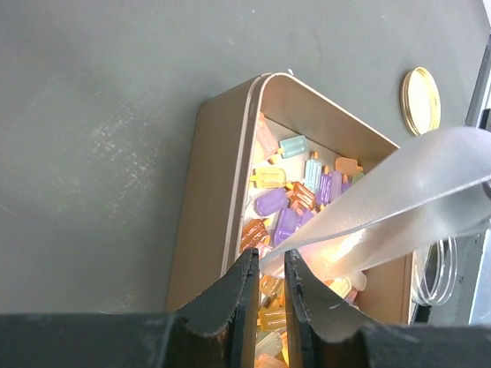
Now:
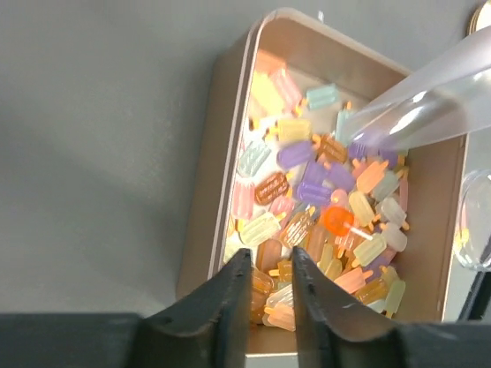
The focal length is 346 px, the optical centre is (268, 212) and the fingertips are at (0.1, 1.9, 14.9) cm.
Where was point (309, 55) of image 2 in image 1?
[282, 108]
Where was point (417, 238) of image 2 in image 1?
[375, 278]
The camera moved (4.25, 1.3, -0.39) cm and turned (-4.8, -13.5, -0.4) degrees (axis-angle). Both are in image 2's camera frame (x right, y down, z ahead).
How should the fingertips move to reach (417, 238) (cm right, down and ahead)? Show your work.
Match in image 1: (375, 278)
Lens distortion: small
Without the rotation = (375, 278) rotated by (4.8, 13.5, 0.4) degrees = (471, 255)
Shift in x = 471 − 417 = 54 px
Pixels from centre = 471 − 268 = 203 px
Depth = (focal length × move right − pixels from centre × move ahead) ÷ shift = (346 × 4.25 − 203 × (-0.39)) ÷ 54 = (1470.5 − (-79.17)) ÷ 54 = 1549.67 ÷ 54 = 28.7 cm
Right of the camera = (x − centre x) × depth ÷ focal length = (417 − 268) × 28.7 ÷ 346 = 12.4 cm
Down from the camera = (y − centre y) × depth ÷ focal length = (238 − 212) × 28.7 ÷ 346 = 2.2 cm
Offset = (right, down, depth) − fingertips = (12.4, 2.2, 28.7) − (0.1, 1.9, 14.9) = (12.3, 0.3, 13.8) cm
If I closed now, would that point be between the fingertips? no
